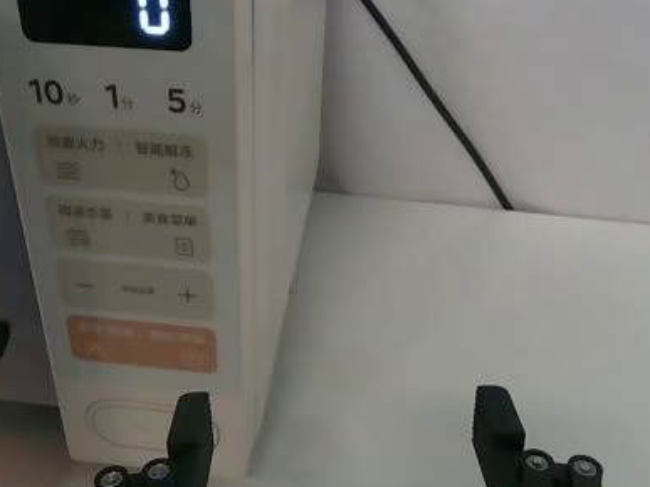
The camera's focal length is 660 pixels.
### Is the spot at (366, 370) further away from the camera than the spot at (414, 219)? (Y/N)
N.

### Find the real distance, not the image one, between the spot at (256, 10) and the spot at (269, 420). Roughly is fine.
Approximately 22 centimeters.

### What distance is the spot at (256, 10) from the camera at? Roughly is fine.
Approximately 20 centimeters.

### Out of the spot at (343, 56) and the spot at (269, 420), which one is the farther away?
The spot at (343, 56).

### Nearer to camera: the spot at (434, 449), or the spot at (422, 358)?
The spot at (434, 449).

